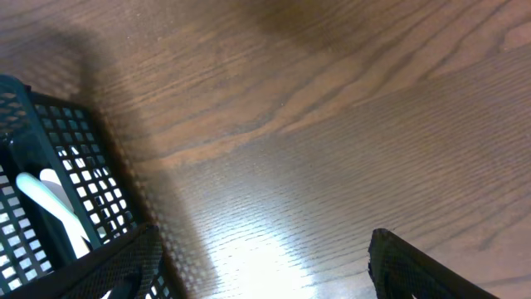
Sideways adjustment for the white utensil handle @ (x=51, y=207) in cm? Answer in JSON. Count left as positive.
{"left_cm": 21.8}
Can you tell how far the white utensil handle @ (x=51, y=207) is from the camera in cm? Answer in JSON.
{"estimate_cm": 27.3}
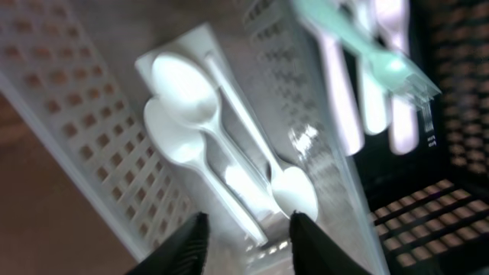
Sideways adjustment for the spoons @ (x=191, y=114) in cm? Answer in JSON. Count left as positive.
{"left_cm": 4.0}
Can you tell how far the teal fork @ (x=367, y=46) is from the camera in cm? Answer in JSON.
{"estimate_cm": 18.0}
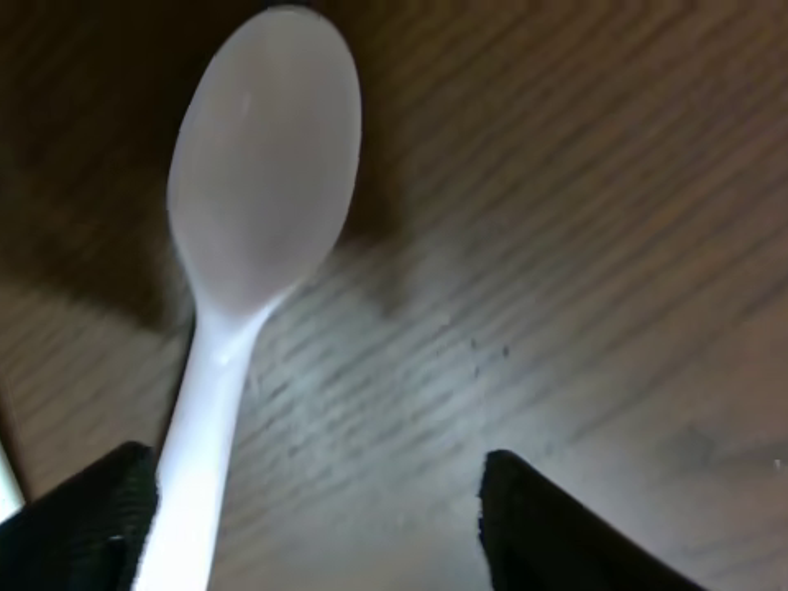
Sideways adjustment for the lone white plastic spoon @ (x=265, y=148) in cm? Answer in JSON. Count left as positive.
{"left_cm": 1.0}
Can you tell how far the lone white plastic spoon @ (x=265, y=148) is from the camera in cm? Answer in JSON.
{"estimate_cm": 10.2}
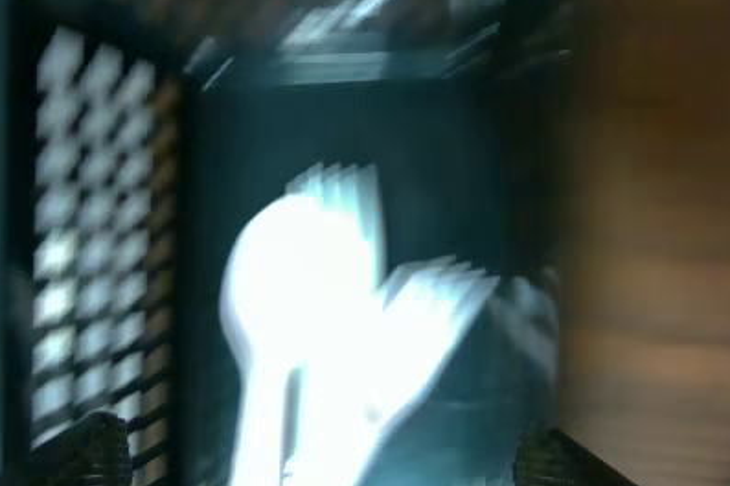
Sideways adjustment for the black tray @ (x=94, y=249) in cm? Answer in JSON. Count left as positive.
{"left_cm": 6.3}
Can you tell how far the black tray @ (x=94, y=249) is from the camera in cm? Answer in JSON.
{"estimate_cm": 16.6}
